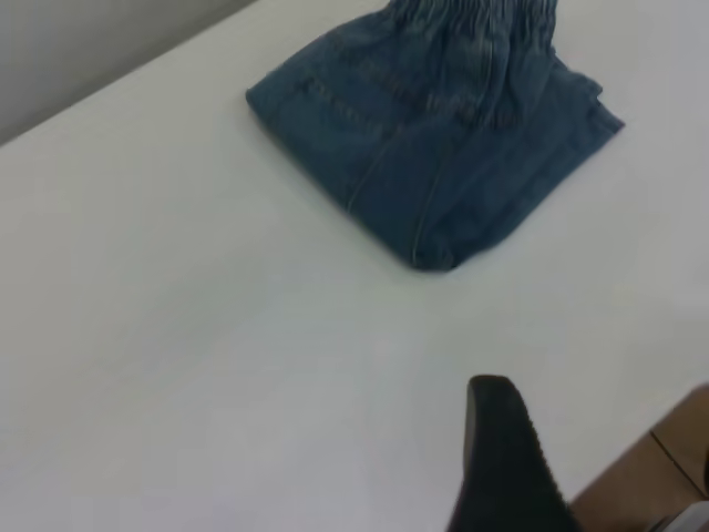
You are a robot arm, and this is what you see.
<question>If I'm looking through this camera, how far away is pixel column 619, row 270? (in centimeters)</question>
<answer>roughly 61.6 cm</answer>
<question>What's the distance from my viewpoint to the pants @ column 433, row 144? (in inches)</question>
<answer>roughly 24.5 in</answer>
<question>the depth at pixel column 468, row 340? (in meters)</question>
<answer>roughly 0.587 m</answer>
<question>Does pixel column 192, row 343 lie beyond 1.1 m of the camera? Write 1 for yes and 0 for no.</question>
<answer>0</answer>
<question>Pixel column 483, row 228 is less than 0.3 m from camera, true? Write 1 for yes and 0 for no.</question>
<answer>0</answer>
